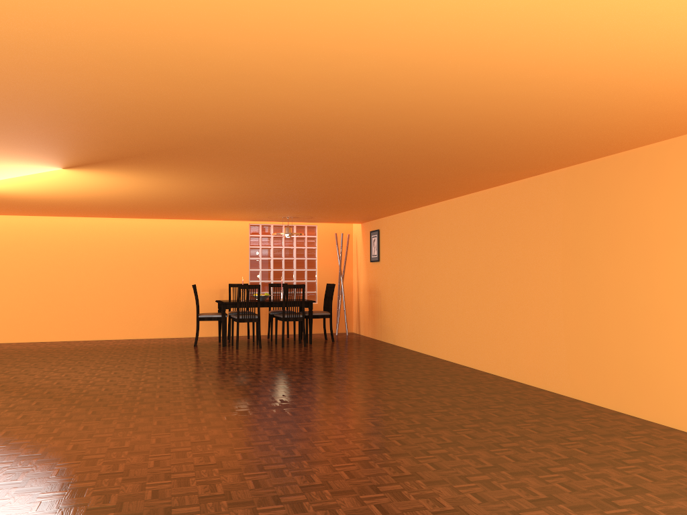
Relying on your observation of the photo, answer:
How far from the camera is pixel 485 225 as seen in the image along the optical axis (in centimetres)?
560

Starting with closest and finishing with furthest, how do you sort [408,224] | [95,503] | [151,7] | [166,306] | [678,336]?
[151,7] → [95,503] → [678,336] → [408,224] → [166,306]

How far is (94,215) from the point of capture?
787 centimetres

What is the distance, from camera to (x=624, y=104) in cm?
283

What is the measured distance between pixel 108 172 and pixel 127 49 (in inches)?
107

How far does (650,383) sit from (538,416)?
2.31ft

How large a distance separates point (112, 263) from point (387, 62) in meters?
7.25

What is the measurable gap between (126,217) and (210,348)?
7.32 ft

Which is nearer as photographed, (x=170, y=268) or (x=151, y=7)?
(x=151, y=7)

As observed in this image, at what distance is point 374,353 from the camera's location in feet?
22.7

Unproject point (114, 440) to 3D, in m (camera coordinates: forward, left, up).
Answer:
(3.28, 1.26, -1.01)

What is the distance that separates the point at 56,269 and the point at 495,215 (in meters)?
6.18

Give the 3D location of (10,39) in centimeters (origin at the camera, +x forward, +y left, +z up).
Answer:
(204, 114, 75)

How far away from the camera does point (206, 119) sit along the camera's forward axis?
10.1 feet

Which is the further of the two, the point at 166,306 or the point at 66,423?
the point at 166,306

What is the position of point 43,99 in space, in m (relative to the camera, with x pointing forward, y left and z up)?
(2.73, 1.37, 0.72)

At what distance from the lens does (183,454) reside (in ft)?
9.89

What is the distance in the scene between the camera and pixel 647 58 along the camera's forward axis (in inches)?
87.9

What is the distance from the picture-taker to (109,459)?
293 cm

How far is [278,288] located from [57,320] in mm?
3104

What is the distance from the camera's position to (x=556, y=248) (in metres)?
4.57

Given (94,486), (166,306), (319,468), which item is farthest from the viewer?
(166,306)

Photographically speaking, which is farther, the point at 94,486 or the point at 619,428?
the point at 619,428
